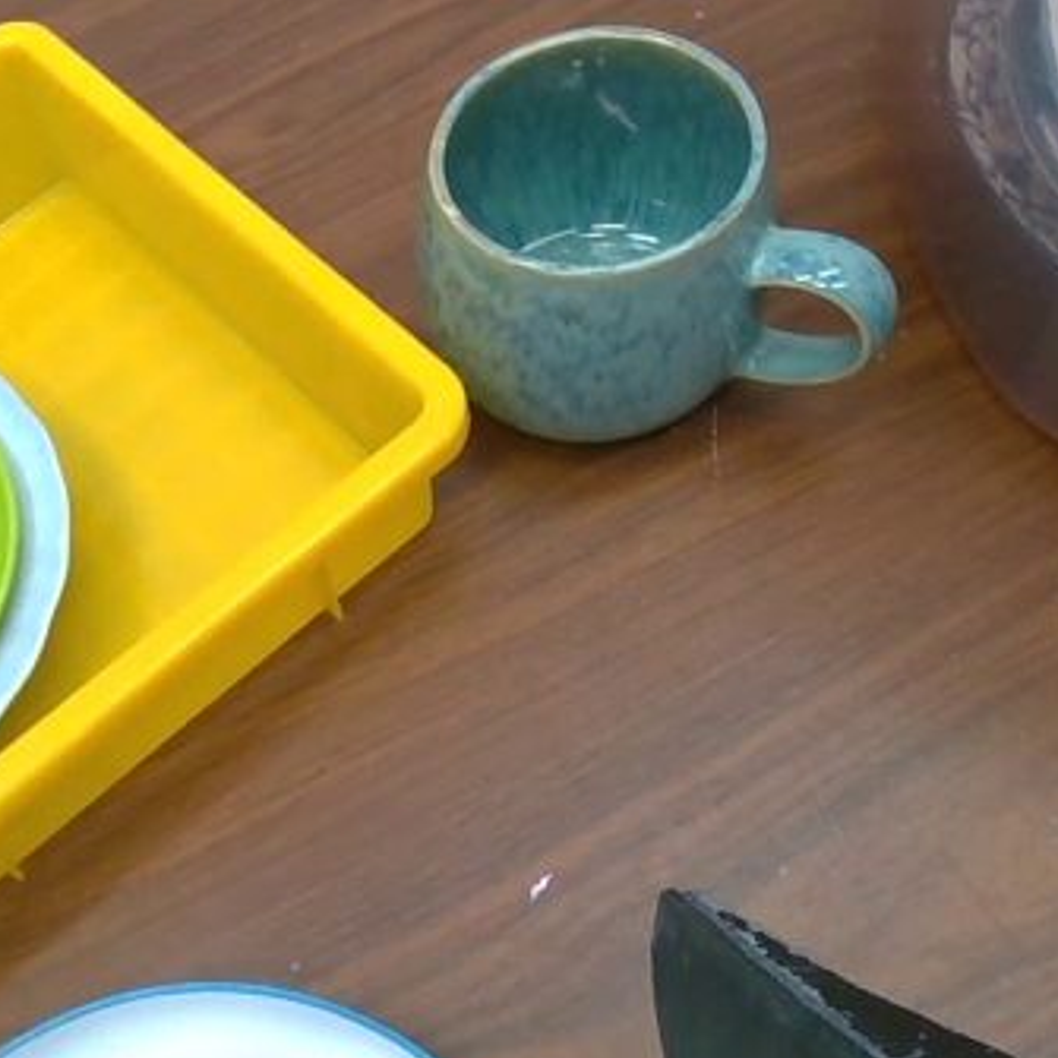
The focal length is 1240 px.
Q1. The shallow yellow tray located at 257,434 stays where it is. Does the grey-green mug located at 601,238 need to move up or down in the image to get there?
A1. down

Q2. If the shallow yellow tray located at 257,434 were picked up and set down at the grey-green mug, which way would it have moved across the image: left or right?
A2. right

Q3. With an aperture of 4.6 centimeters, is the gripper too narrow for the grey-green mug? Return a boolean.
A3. true

